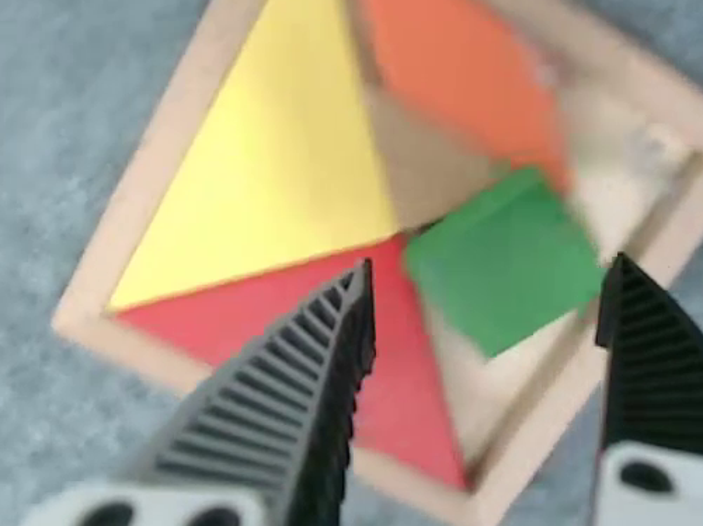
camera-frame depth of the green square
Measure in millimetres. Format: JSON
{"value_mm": 143}

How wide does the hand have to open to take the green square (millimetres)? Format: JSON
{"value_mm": 38}

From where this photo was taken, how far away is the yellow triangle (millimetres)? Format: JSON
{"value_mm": 140}

